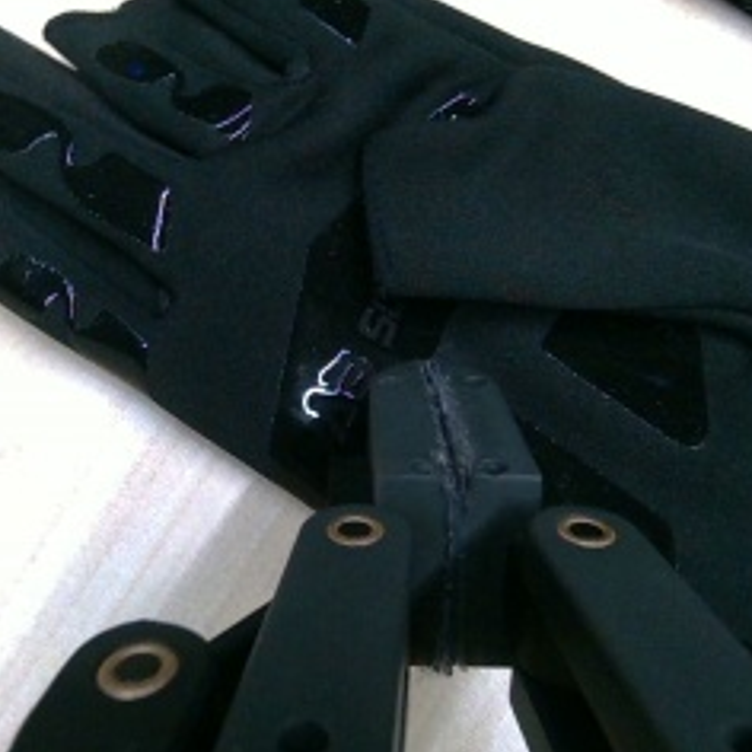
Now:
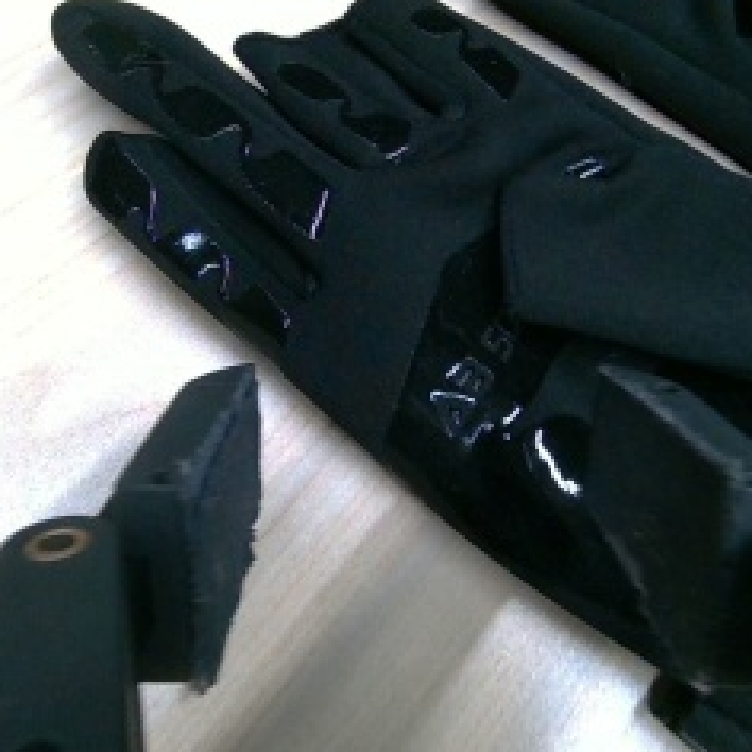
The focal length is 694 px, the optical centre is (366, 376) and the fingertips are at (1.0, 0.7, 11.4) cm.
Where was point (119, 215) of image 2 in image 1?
out of view
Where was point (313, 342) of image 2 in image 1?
[176, 362]
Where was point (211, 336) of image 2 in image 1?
[70, 364]
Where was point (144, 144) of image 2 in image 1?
out of view
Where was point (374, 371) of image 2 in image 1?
[245, 385]
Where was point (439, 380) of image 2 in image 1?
[316, 382]
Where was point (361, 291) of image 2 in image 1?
[218, 298]
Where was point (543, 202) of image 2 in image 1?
[407, 156]
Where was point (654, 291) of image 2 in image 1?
[539, 241]
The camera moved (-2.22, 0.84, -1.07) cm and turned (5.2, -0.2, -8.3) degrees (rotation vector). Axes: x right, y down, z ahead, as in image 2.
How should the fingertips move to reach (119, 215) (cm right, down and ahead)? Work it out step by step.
Match in image 1: out of view, so can't triangulate
Depth by eye ≈ 13.5 cm
Right of the camera = (x − centre x) × depth ÷ focal length = (119 − 366) × 13.5 ÷ 694 = -4.8 cm
Down from the camera = (y − centre y) × depth ÷ focal length = (215 − 376) × 13.5 ÷ 694 = -3.1 cm
Offset = (right, down, depth) − fingertips = (-4.8, -3.1, 13.5) − (1.0, 0.7, 11.4) = (-5.8, -3.8, 2.1) cm
If I closed now, would that point be between the fingertips? no
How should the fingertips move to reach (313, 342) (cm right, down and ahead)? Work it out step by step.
Match in image 1: (176, 362)
Lens distortion: small
Without the rotation = (176, 362) rotated by (-5.2, 0.2, 8.3) degrees = (178, 398)
Shift in x = 178 − 313 = -135 px
Pixels from centre = 178 − 366 = -188 px
Depth = (focal length × move right − pixels from centre × move ahead) ÷ shift = (694 × (-2.22) − (-188) × (-1.07)) ÷ (-135) = (-1540.68 − 201.16) ÷ (-135) = -1741.84 ÷ (-135) = 12.9 cm
Right of the camera = (x − centre x) × depth ÷ focal length = (313 − 366) × 12.9 ÷ 694 = -1.0 cm
Down from the camera = (y − centre y) × depth ÷ focal length = (342 − 376) × 12.9 ÷ 694 = -0.6 cm
Offset = (right, down, depth) − fingertips = (-1.0, -0.6, 12.9) − (1.0, 0.7, 11.4) = (-2.0, -1.3, 1.5) cm
If I closed now, would that point be between the fingertips? no
